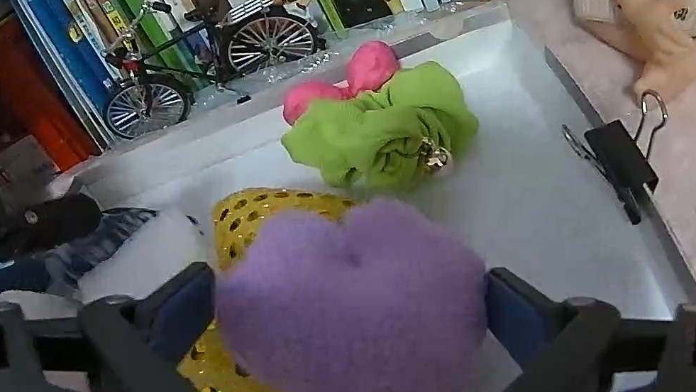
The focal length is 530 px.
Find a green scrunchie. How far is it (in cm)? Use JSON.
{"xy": [374, 138], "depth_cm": 20.3}
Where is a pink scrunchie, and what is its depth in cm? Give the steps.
Pixel: (374, 64)
Endpoints: (284, 119), (394, 52)
Size in the image = sqrt((394 - 284)^2 + (119 - 52)^2) = 129 px
True size: about 6.5 cm
Depth = focal length * true size / size in the image = 530 * 6.5 / 129 = 26.7 cm
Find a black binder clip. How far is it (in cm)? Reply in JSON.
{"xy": [618, 158], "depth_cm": 16.4}
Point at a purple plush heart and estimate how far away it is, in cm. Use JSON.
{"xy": [362, 312], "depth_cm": 12.5}
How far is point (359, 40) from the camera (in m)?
0.376
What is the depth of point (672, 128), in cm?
20.6
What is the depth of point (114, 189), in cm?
33.1
